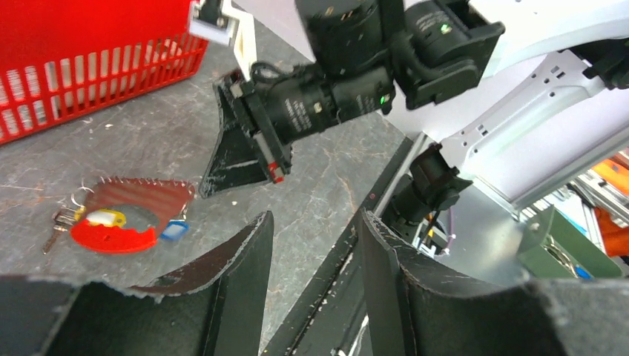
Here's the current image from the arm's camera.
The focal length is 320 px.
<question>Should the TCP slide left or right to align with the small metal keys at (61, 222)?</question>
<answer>left</answer>
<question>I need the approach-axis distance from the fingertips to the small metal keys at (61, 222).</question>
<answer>4.0 inches</answer>
